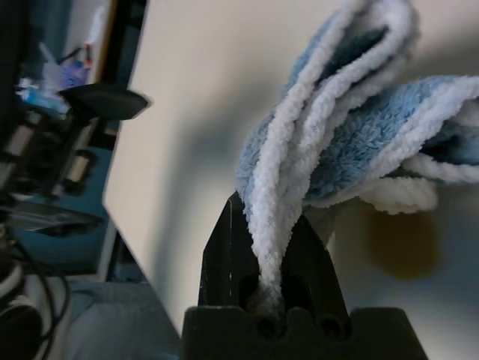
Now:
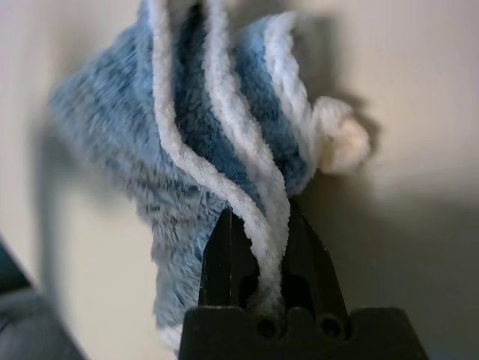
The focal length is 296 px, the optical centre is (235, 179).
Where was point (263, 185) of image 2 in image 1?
moved
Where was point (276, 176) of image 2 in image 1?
moved
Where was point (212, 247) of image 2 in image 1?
on the gripper
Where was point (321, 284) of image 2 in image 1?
on the gripper
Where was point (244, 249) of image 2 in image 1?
on the gripper
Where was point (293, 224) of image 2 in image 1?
on the gripper
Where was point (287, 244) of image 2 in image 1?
on the gripper
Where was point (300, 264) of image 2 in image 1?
on the gripper
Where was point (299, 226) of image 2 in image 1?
on the gripper
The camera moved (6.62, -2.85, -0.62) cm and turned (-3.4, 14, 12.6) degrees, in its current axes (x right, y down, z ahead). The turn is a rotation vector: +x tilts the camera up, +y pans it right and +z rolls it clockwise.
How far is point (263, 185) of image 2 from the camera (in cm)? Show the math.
Same point in image 1: it moved, so can't triangulate
Depth by eye ≈ 9.6 cm
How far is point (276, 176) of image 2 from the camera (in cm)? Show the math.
Same point in image 1: it moved, so can't triangulate
Depth by eye ≈ 9.7 cm
